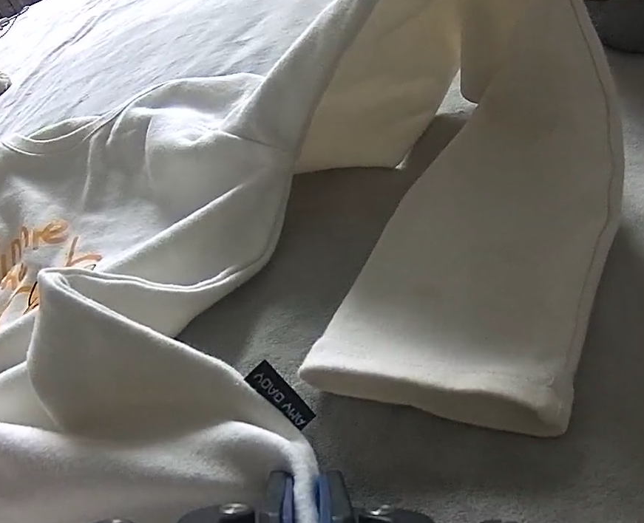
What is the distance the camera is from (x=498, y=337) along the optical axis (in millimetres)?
161

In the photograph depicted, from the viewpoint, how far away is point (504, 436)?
0.146 metres

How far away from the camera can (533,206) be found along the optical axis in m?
0.192

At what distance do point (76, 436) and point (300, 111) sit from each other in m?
0.151

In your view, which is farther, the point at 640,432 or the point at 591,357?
the point at 591,357

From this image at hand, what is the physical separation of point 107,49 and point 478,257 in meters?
0.528

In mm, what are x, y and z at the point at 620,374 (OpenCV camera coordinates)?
(92, 31, 148)

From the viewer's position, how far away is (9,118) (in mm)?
531

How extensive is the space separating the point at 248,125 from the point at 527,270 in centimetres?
12.8

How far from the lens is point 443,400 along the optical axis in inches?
5.93

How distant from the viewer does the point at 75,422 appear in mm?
151

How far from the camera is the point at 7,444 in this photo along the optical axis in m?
0.145

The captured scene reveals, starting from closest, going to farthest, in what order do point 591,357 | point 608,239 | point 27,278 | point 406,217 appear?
point 591,357 → point 608,239 → point 406,217 → point 27,278

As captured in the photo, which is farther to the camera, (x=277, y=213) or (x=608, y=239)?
(x=277, y=213)

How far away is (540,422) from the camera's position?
5.44 inches

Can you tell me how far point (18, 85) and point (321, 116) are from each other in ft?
1.889

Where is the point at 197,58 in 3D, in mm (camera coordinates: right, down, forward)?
(-101, -172, 429)
